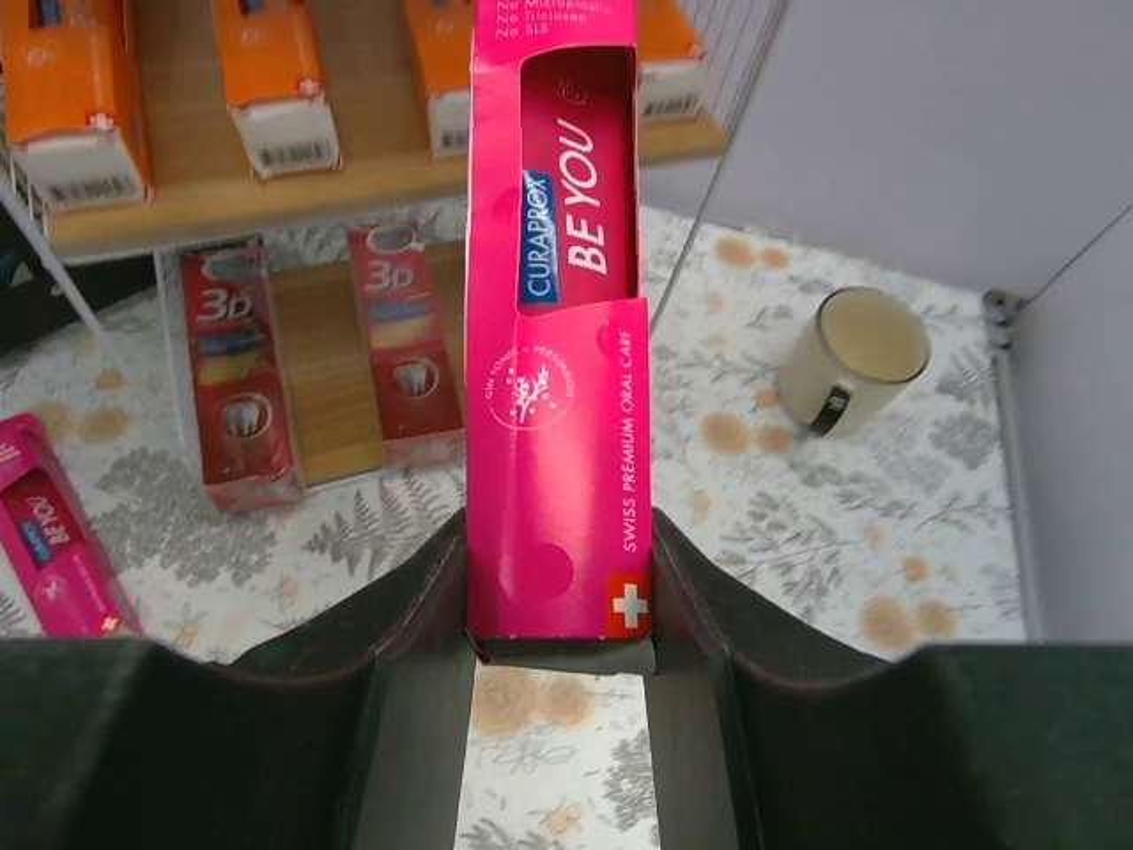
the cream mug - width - 8.2 cm
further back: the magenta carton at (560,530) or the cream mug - the cream mug
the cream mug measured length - 12.1 cm
